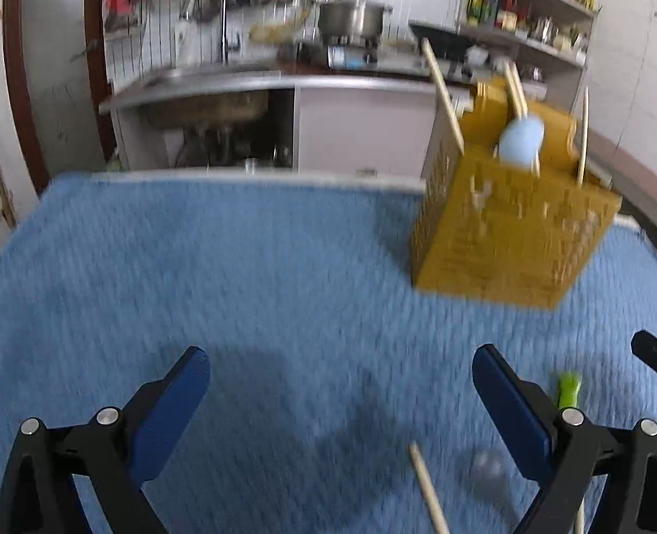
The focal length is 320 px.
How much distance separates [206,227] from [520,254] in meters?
0.287

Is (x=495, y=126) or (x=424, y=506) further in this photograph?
(x=495, y=126)

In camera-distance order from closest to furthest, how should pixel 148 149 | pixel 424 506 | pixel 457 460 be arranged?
pixel 424 506, pixel 457 460, pixel 148 149

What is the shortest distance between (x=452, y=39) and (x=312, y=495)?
143.8cm

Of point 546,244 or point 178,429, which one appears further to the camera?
point 546,244

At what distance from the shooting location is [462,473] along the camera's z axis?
15.6 centimetres

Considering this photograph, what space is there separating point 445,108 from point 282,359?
0.722ft

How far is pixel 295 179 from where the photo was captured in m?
0.375

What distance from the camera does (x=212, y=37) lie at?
105.6 centimetres

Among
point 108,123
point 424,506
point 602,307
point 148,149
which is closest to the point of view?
point 424,506

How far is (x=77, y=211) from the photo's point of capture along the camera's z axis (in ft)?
1.009

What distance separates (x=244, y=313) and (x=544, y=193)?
23.5 cm

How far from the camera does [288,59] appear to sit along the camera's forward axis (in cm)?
115.1

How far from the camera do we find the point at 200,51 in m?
1.082

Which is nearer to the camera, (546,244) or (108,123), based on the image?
(546,244)

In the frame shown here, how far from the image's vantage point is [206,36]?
1046 mm

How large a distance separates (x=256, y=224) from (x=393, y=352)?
18.2 cm

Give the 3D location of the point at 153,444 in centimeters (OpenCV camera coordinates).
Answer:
(-4.5, 4.6, 6.5)

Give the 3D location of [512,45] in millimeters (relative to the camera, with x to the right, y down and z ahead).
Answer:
(1098, -1327, 1351)

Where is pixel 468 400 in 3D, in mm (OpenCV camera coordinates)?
(95, 93, 194)

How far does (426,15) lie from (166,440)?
1859 millimetres

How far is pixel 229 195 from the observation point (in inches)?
13.62

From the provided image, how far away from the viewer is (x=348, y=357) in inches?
8.50
